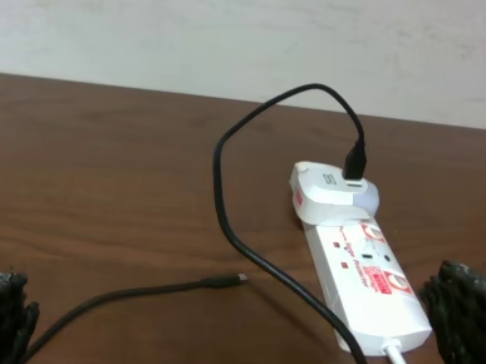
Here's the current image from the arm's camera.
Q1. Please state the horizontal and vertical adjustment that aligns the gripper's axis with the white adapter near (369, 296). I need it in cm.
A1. Right by 10.7 cm; down by 13.8 cm.

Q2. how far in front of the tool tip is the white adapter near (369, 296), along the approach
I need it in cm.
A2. Roughly 14.9 cm.

